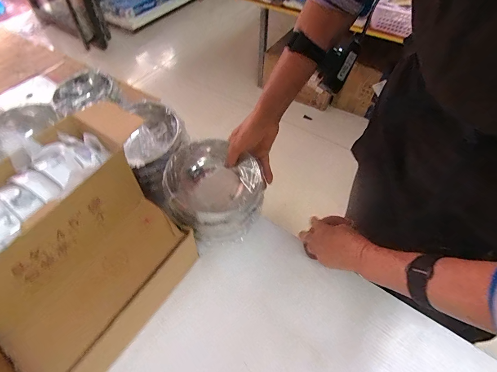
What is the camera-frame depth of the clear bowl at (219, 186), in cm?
47.4
